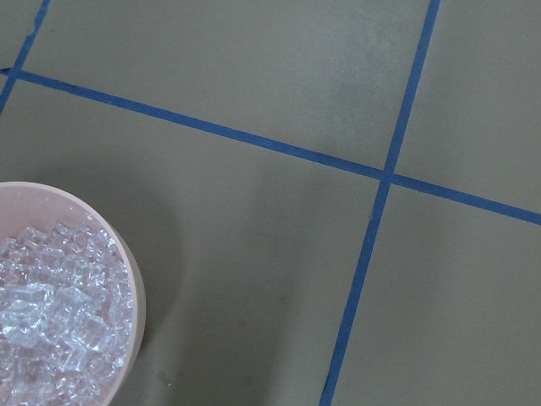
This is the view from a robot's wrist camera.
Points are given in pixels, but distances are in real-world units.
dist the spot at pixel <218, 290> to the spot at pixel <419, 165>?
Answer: Around 22.7 cm, point to point.
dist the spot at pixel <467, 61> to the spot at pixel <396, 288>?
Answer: Around 24.0 cm, point to point.
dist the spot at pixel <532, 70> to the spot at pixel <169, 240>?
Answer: Around 39.8 cm, point to point.
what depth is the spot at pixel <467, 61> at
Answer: Depth: 41.5 cm.
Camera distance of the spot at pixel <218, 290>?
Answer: About 38.4 cm.
